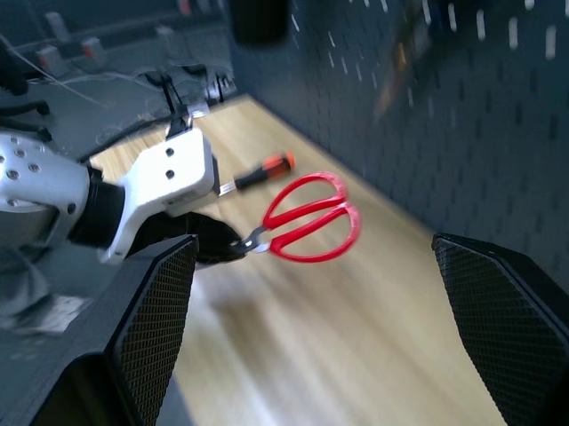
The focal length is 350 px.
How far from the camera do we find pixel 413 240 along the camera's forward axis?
34.6 centimetres

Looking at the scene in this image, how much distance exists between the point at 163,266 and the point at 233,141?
47.6 centimetres

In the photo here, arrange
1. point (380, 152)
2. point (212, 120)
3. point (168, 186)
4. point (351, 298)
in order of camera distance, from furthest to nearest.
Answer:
point (212, 120) > point (380, 152) > point (351, 298) > point (168, 186)

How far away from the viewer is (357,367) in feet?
0.908

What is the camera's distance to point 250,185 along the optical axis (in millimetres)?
443

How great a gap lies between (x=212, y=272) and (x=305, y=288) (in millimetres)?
97

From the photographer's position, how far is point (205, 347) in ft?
1.010

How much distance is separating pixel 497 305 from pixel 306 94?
1.552ft

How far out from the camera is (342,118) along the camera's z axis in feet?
1.495

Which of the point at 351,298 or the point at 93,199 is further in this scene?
the point at 351,298

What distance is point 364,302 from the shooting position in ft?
1.041

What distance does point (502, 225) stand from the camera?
0.316 m

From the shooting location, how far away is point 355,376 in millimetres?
272

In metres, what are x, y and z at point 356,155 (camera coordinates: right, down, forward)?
(0.101, -0.076, 0.467)

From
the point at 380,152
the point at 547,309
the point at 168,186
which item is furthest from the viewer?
the point at 380,152

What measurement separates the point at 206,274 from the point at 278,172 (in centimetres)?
16.4

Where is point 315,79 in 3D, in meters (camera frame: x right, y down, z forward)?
(0.047, -0.178, 0.466)

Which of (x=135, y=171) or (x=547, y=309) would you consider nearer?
(x=547, y=309)

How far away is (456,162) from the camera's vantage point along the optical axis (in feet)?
1.082

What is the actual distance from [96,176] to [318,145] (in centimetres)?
36.7

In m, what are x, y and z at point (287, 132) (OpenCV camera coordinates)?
(0.011, -0.123, 0.539)

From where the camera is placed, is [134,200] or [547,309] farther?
[134,200]

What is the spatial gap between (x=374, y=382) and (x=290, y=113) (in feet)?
1.411
